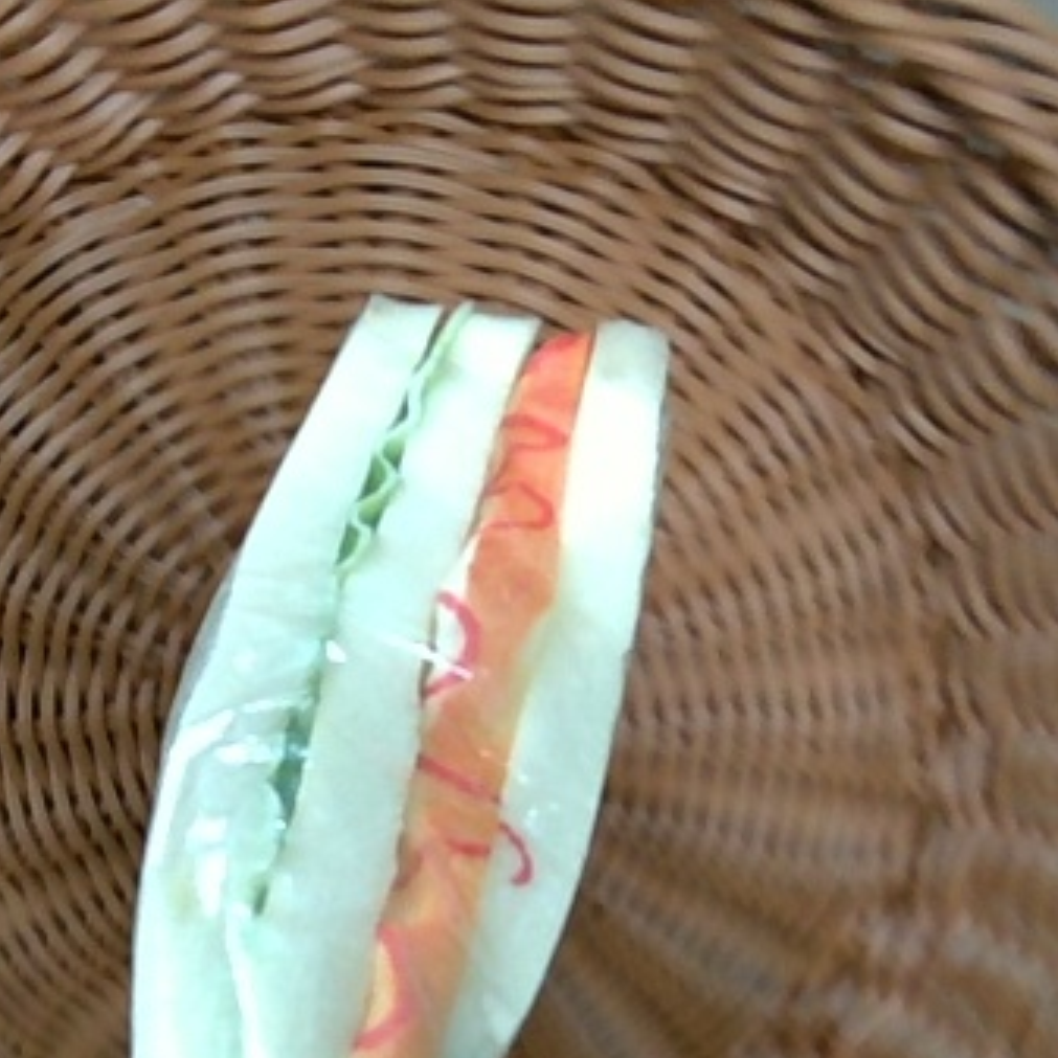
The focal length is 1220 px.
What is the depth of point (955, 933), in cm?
22.7
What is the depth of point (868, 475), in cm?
22.3
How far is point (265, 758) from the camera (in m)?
0.136
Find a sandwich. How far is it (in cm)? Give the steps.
Location: (394, 805)
Opposite edges: (151, 821), (565, 911)
Size in pixels = √((565 − 151)² + (911 − 821)²) = 424 px
True size ≈ 4.7 cm
Distance = focal length × true size ÷ size in pixels = 1220 × 4.7 ÷ 424 = 13.5 cm
